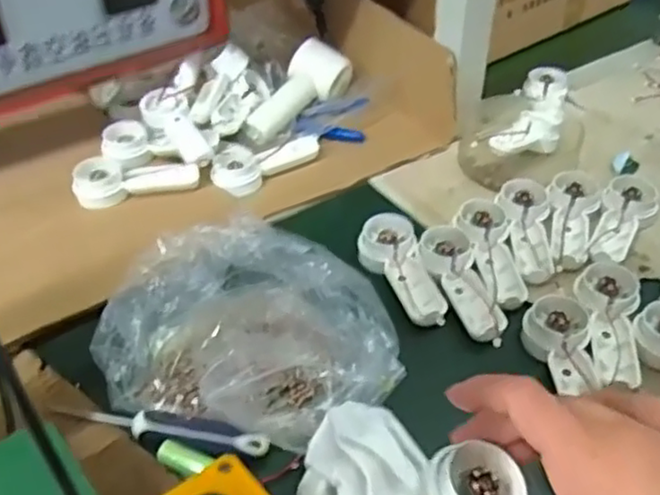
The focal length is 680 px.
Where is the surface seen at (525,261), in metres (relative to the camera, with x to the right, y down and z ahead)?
(0.162, 0.011, 0.563)

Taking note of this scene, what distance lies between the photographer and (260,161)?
669 millimetres

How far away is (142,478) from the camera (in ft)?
1.397

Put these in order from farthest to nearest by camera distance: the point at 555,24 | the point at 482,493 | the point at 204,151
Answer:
1. the point at 555,24
2. the point at 204,151
3. the point at 482,493

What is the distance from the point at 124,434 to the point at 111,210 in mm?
229

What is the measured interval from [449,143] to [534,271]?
205 millimetres

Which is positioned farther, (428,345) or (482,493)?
(428,345)

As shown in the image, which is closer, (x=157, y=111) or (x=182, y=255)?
(x=182, y=255)

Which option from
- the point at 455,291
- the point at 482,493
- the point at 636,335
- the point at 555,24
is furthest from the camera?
the point at 555,24

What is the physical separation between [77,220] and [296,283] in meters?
0.208

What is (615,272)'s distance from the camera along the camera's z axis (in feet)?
1.752

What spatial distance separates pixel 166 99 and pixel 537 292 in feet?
1.327

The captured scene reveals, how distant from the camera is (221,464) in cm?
38.0

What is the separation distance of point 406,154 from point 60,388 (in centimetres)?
40.2

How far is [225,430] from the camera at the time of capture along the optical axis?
0.431 m

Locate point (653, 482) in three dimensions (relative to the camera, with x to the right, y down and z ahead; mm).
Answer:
(124, 90, 262)

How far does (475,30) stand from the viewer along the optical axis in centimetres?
64.3

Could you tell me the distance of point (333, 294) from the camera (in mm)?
537

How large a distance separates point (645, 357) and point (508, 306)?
10.1cm

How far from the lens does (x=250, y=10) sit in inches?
32.32

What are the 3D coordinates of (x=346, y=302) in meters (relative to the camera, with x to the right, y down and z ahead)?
(0.013, 0.043, 0.530)

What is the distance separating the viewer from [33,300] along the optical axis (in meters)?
0.514

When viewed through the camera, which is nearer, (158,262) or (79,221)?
(158,262)
